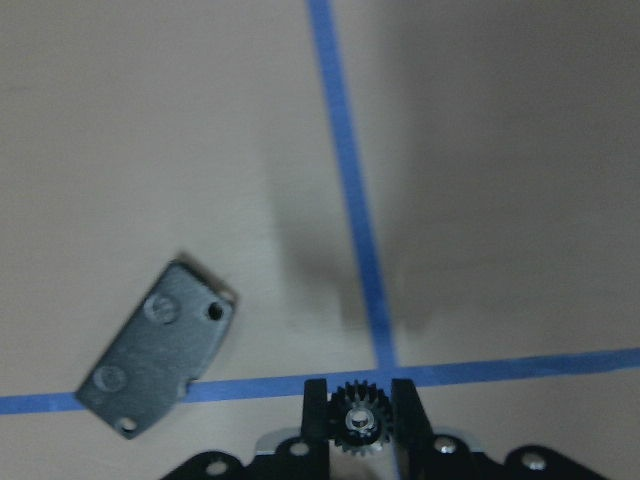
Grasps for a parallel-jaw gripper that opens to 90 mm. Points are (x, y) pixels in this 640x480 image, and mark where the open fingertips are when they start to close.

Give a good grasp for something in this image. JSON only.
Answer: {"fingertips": [[107, 310], [217, 393]]}

